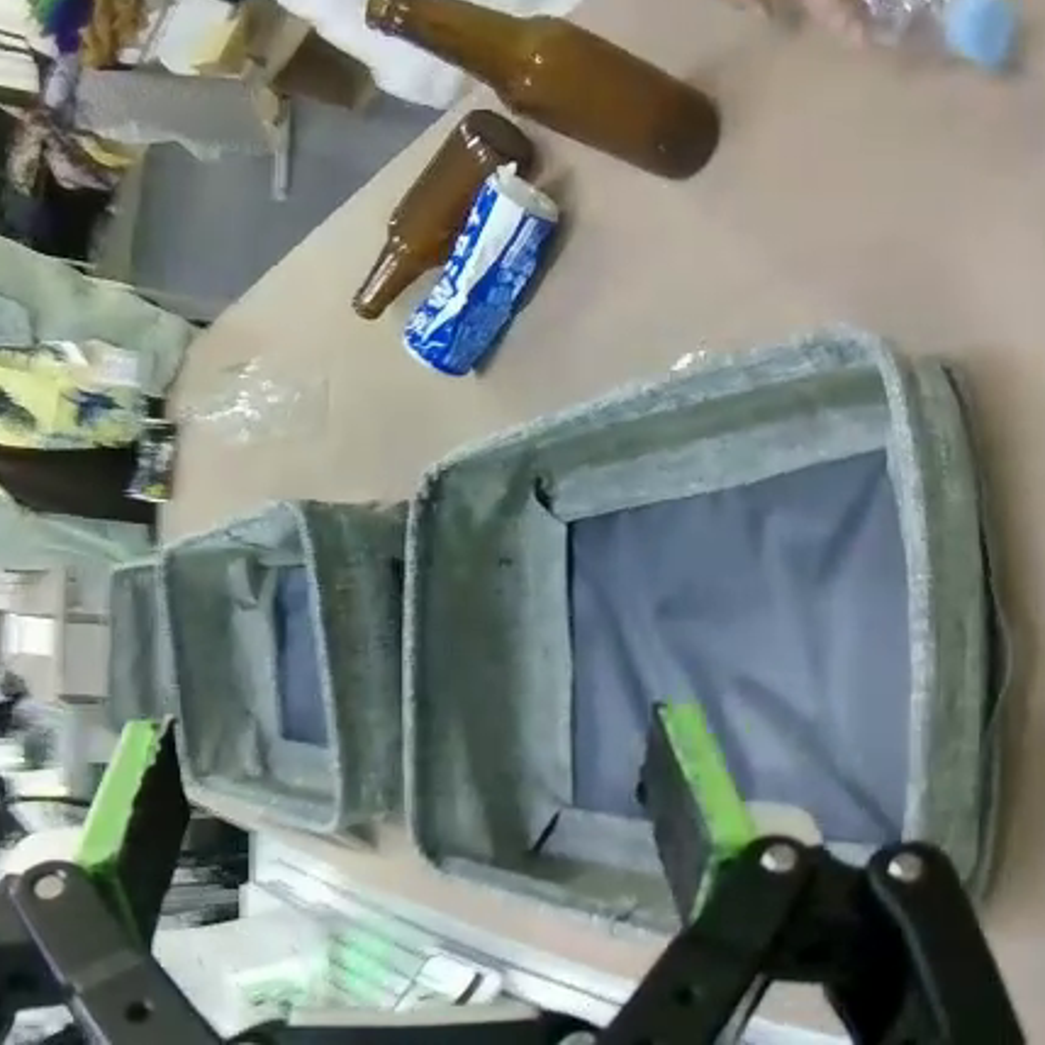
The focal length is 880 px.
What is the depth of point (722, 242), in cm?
41.1
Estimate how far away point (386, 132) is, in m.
2.484
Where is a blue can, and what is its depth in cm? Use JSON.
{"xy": [481, 274], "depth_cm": 52.4}
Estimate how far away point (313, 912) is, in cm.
98.3
